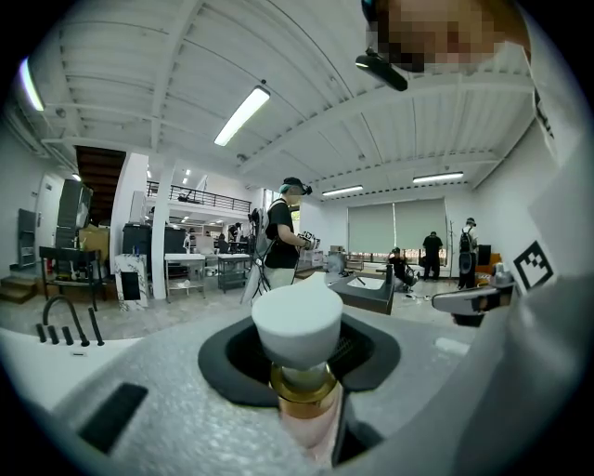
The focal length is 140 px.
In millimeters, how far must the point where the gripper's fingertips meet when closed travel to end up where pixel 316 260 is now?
5405

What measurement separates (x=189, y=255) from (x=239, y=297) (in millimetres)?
1285

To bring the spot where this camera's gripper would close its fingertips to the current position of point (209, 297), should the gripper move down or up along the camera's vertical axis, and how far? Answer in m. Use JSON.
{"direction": "down", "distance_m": 1.171}

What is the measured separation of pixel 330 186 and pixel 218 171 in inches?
122.38

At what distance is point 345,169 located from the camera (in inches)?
124.91

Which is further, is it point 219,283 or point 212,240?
point 212,240

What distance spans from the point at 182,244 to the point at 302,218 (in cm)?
451.9

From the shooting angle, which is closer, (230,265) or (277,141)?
(277,141)

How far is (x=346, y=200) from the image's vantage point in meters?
5.002

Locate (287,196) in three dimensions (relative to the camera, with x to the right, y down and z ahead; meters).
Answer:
(-0.100, -0.344, 1.261)

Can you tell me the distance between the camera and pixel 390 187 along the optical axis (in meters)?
3.918

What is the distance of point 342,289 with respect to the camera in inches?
40.77

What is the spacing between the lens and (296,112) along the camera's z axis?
161.9 centimetres

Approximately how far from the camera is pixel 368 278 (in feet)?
4.446

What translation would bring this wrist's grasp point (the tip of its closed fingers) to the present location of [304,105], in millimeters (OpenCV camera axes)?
(83, -1770, 1371)

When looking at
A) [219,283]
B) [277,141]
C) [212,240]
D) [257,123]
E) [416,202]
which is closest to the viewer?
[257,123]

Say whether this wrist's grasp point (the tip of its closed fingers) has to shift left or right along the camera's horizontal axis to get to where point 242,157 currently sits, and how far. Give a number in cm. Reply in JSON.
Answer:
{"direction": "left", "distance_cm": 96.0}

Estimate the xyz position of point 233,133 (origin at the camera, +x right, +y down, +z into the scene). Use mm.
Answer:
(-892, -1387, 1586)

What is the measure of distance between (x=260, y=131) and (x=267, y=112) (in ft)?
1.424

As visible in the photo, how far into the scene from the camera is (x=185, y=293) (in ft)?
7.411

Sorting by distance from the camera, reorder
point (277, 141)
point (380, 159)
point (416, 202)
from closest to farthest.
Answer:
1. point (277, 141)
2. point (380, 159)
3. point (416, 202)

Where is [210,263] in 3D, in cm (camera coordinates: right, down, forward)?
(-219.5, 74.2, 312.5)

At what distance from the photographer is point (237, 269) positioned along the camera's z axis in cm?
319.2

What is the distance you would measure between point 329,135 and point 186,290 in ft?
13.499

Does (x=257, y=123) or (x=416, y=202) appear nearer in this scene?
(x=257, y=123)

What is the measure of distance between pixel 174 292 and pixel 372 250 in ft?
18.829

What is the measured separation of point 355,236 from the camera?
4919 mm
